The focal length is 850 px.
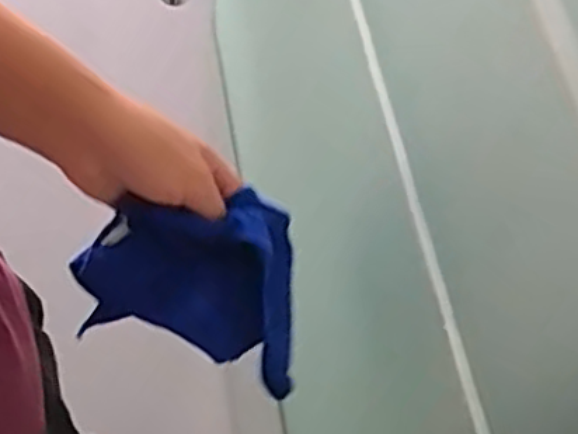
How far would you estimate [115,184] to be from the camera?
0.500 m

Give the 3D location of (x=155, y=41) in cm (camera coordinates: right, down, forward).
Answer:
(-16.3, -21.2, 104.2)

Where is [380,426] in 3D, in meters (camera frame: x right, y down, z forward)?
(0.087, 0.198, 0.811)

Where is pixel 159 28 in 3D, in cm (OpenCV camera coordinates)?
(-15.5, -22.4, 102.9)

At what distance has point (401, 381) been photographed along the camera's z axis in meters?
0.822

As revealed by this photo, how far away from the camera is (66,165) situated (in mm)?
492

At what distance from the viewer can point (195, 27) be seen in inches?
40.96

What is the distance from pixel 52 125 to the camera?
47.4 cm

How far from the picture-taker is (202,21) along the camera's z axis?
3.406 feet

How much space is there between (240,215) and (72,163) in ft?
0.337

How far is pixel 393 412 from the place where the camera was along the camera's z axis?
81.1cm

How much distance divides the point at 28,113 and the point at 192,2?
0.575 meters

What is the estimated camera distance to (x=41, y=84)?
46.6 centimetres

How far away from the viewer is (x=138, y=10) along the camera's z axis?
100.7 cm
